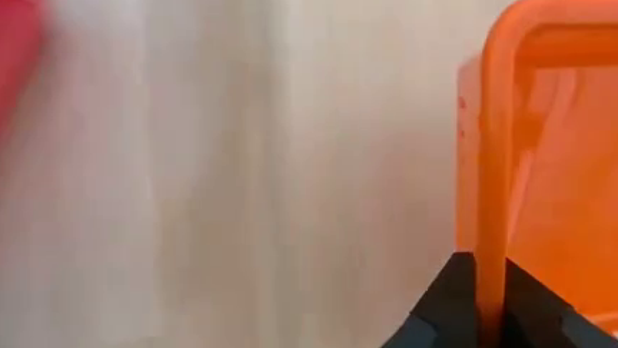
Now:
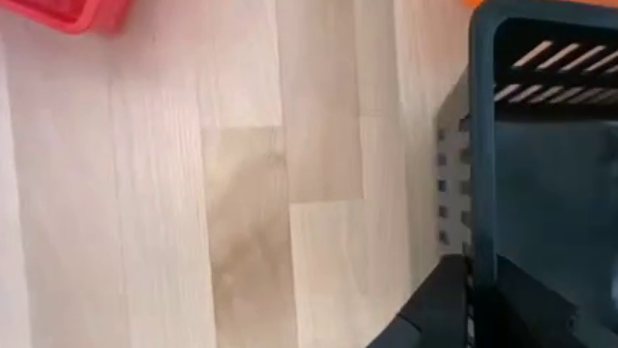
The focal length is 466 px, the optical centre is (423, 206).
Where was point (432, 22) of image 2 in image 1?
[336, 202]
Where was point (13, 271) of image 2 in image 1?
out of view
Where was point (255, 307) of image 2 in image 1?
out of view
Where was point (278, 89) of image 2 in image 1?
[161, 294]
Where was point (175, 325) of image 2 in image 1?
out of view
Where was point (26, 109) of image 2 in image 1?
out of view
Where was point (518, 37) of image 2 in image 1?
moved
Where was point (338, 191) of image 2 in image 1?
out of view
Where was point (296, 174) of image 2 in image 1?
out of view
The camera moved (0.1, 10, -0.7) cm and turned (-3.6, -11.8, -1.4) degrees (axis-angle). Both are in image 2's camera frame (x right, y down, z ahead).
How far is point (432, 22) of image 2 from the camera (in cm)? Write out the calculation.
Same point in image 1: (336, 202)
Lens distortion: small
With the camera's turn undone = (336, 202) rotated by (3.6, 11.8, 1.4) degrees = (433, 172)
Parallax in y = 172 - 22 = 150 px
Pixels from centre = 172 - 206 = -34 px
Depth = (focal length * move down - pixels from centre * move ahead) / parallax = (466 * 10 - (-34) * (-0.7)) / 150 = (4660 - 23.8) / 150 = 4636.2 / 150 = 30.9 cm
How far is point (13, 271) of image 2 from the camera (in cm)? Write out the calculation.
Same point in image 1: out of view, so can't triangulate
Depth by eye ~ 24.9 cm
